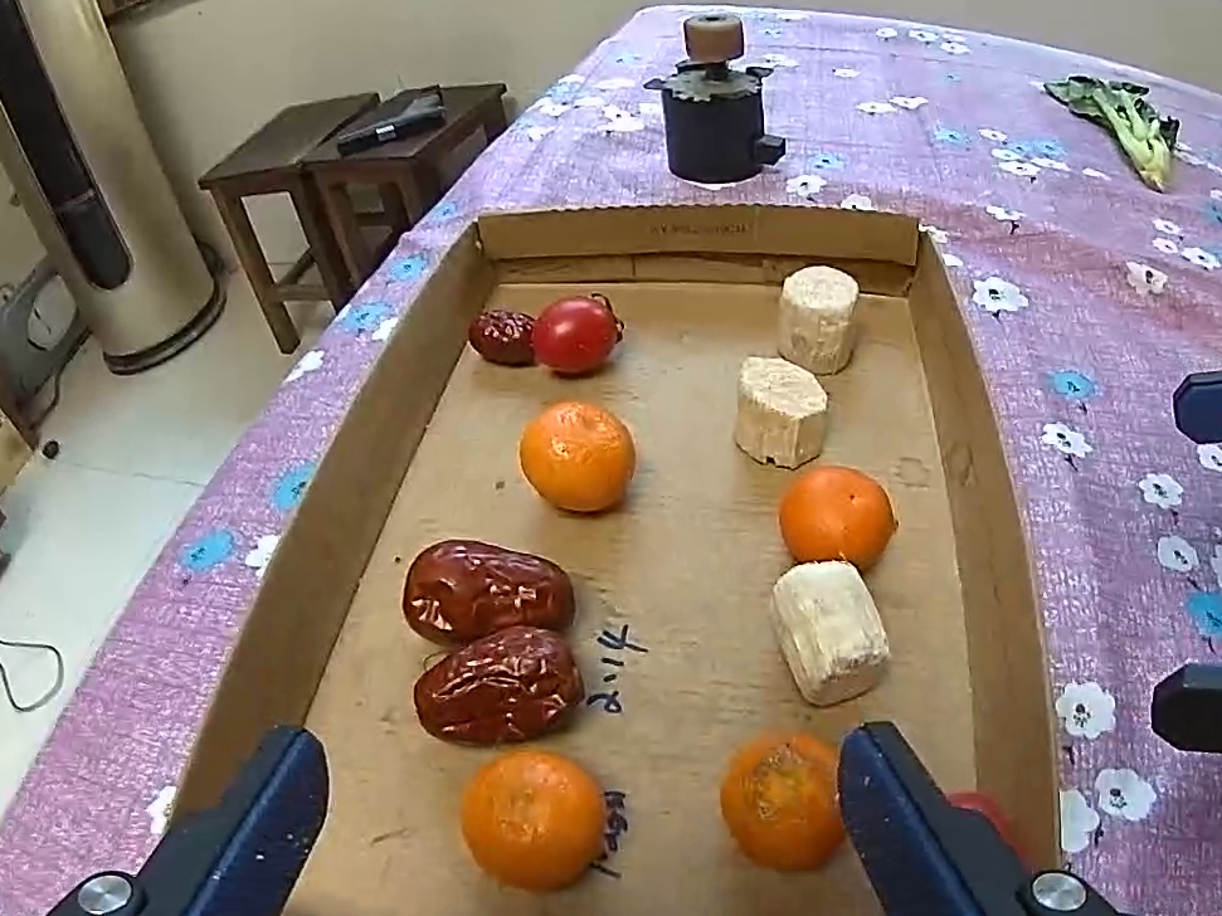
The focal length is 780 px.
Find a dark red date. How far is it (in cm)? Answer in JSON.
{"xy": [510, 686], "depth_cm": 19.2}
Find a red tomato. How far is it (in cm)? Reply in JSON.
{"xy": [580, 327], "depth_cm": 28.6}
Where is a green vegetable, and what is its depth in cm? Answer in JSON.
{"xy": [1147, 135], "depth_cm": 38.6}
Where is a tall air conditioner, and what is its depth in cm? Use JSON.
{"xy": [35, 22], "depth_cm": 107.7}
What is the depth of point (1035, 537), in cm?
23.0
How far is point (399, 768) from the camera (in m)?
0.205
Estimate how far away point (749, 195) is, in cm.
39.4
